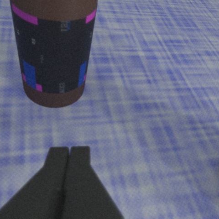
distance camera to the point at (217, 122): 17.3 cm
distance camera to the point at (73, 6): 9.9 cm
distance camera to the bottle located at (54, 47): 11.3 cm
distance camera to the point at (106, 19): 23.3 cm
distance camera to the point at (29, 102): 15.0 cm
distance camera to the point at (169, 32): 24.1 cm
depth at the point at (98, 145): 14.1 cm
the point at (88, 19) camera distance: 11.1 cm
